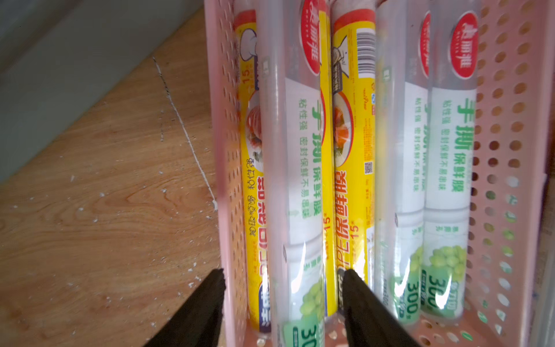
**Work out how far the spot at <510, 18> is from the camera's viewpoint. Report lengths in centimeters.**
Estimated at 16.2 centimeters.

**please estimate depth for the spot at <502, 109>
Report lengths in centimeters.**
Maybe 17.1 centimeters.

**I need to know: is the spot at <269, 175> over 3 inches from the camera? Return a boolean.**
True

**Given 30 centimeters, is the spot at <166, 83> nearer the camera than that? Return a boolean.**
True

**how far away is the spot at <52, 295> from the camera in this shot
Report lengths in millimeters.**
Around 214 millimeters.

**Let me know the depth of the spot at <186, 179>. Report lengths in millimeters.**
Roughly 213 millimeters from the viewpoint.

